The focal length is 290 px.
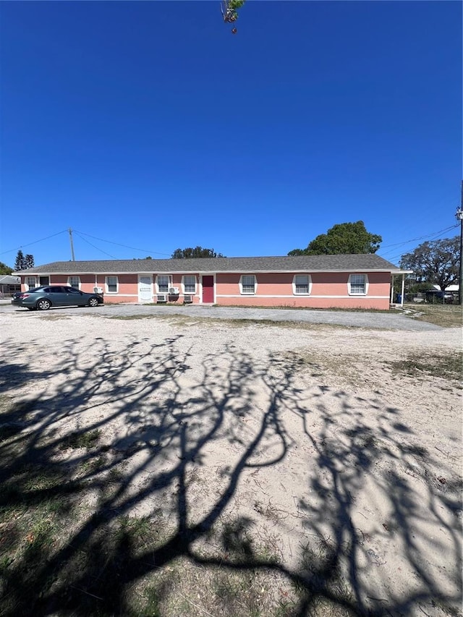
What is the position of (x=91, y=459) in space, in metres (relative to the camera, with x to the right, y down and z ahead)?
(-1.19, 1.29, 2.46)

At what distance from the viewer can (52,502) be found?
1976mm

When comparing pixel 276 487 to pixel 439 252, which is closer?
pixel 276 487

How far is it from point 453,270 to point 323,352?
51.7m

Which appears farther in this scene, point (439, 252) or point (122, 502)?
point (439, 252)

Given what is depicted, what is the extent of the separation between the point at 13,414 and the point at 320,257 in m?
21.6

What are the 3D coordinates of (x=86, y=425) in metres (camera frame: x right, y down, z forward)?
(-1.52, 1.23, 3.04)

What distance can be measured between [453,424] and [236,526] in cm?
271

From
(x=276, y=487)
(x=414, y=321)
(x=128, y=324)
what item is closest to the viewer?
(x=276, y=487)

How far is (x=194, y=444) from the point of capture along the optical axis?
2744 mm

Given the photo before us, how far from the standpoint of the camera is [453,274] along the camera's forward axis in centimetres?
4600

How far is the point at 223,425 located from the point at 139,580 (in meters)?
1.66

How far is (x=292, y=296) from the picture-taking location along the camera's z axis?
66.6ft

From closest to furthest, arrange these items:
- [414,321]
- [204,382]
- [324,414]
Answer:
1. [324,414]
2. [204,382]
3. [414,321]

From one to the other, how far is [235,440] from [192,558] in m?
1.25

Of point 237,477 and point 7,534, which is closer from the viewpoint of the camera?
point 7,534

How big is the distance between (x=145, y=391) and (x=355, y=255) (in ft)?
70.0

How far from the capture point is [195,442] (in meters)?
2.78

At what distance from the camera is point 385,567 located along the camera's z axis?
1.61m

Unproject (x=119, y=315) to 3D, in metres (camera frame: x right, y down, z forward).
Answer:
(-5.16, 0.33, 13.25)

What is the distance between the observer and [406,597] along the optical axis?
57.7 inches

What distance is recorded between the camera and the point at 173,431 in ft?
9.70

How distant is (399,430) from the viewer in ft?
9.89
